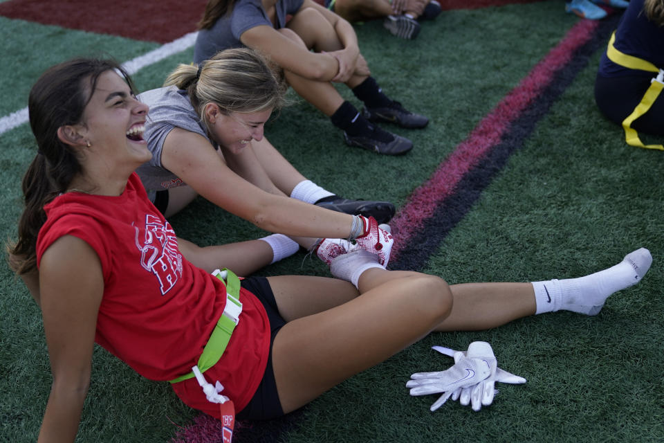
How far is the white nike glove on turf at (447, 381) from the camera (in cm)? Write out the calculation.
Endpoints: (406, 383), (494, 383)
True size ≈ 26.8 cm
Size in the image = 494 - 406 = 88 px
Focal length ≈ 550 px
Distance = focal length × true size / size in the image = 550 × 26.8 / 88 = 167.5 cm
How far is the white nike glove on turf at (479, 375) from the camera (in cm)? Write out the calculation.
Endpoints: (421, 379), (526, 379)
True size ≈ 32.2 cm
Size in the image = 526 - 421 = 105 px
Distance = focal length × true size / size in the image = 550 × 32.2 / 105 = 168.7 cm
